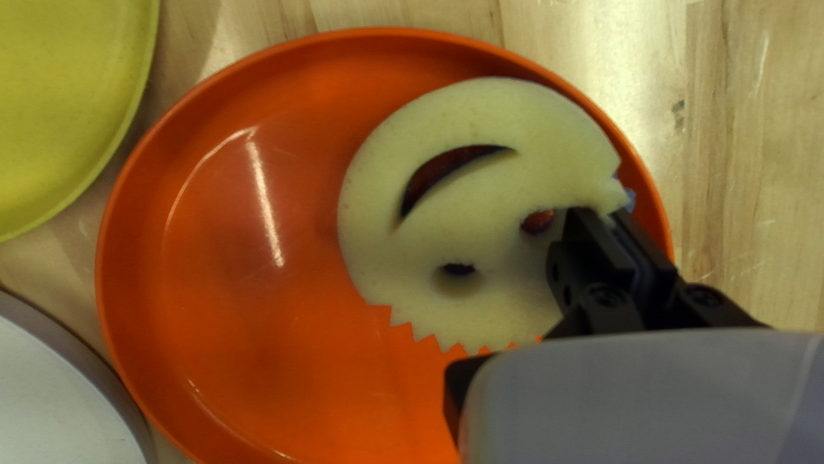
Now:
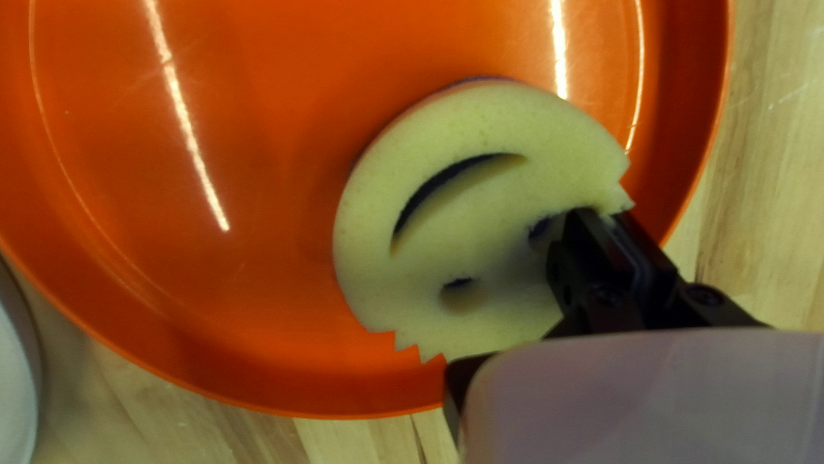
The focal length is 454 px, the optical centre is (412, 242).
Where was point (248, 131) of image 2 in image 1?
[303, 315]
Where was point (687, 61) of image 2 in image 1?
hidden
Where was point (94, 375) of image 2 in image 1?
out of view
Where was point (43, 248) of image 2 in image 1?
[164, 401]
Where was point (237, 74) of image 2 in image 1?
[296, 280]
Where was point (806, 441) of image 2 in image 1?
on the gripper
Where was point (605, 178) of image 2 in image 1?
moved
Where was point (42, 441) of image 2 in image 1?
out of view
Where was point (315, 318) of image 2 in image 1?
[354, 439]
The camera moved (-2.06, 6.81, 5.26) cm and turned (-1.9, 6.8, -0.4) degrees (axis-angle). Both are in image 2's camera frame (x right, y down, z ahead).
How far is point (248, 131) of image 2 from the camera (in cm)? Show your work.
In image 1: (303, 315)
Lens distortion: small
With the camera's turn undone = (303, 315) rotated by (1.9, -6.8, 0.4) degrees = (244, 301)
Shift in y = 301 - 131 = 170 px
Pixels from centre = 301 - 242 = 59 px
Depth = (focal length * move down - pixels from centre * move ahead) / shift = (454 * 6.81 - 59 * 5.26) / 170 = (3091.74 - 310.34) / 170 = 2781.4 / 170 = 16.4 cm
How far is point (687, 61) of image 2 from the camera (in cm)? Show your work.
In image 1: hidden, so can't triangulate
Depth by eye ≈ 16.4 cm
